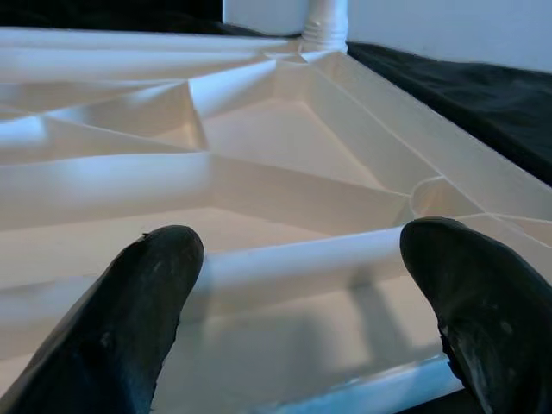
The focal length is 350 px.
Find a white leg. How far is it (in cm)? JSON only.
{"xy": [326, 25], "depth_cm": 31.1}
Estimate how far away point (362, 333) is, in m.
0.132
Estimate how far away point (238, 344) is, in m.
0.121
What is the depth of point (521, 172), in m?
0.170
